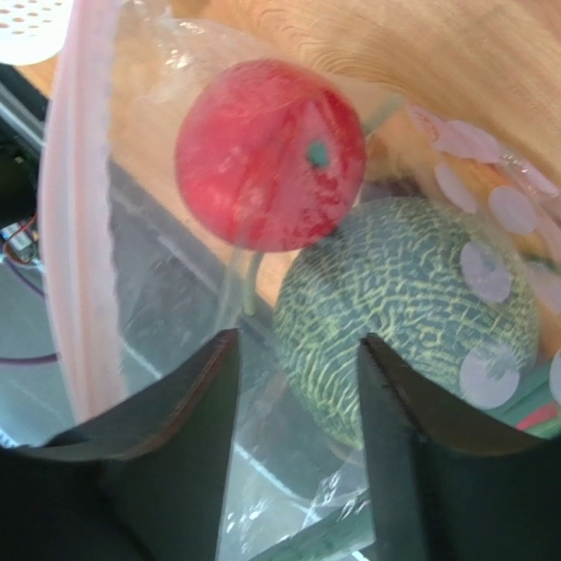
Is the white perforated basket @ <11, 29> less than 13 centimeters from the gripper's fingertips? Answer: Nope
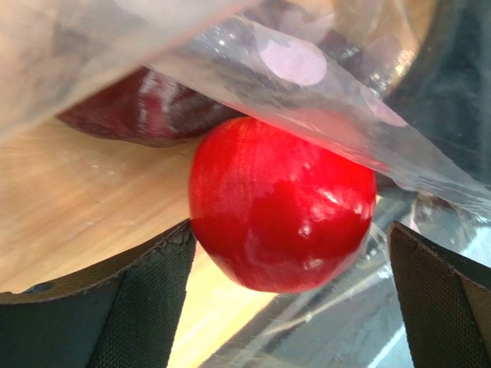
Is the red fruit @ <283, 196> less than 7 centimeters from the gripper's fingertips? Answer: Yep
